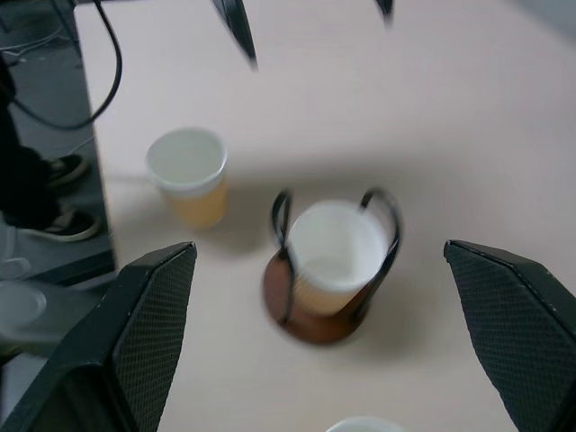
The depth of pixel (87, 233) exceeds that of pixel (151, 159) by 86.0 cm.
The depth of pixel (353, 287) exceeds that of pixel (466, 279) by 15.7 cm.
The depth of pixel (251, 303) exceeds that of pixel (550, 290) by 26.7 cm.
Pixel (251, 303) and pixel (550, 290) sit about 28.7 cm from each other.
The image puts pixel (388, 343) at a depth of 31.8 cm.
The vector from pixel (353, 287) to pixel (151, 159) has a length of 20.8 cm.
